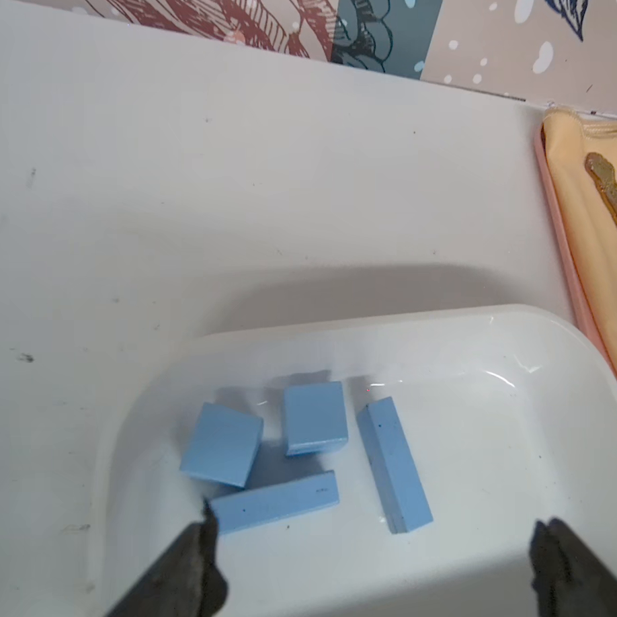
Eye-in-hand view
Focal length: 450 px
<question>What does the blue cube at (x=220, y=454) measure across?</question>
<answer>3.0 centimeters.</answer>
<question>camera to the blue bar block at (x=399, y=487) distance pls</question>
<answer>22.5 centimeters.</answer>
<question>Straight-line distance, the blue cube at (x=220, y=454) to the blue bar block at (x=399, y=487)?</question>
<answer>8.8 centimeters.</answer>
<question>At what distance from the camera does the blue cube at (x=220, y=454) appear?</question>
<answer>21.1 centimeters.</answer>
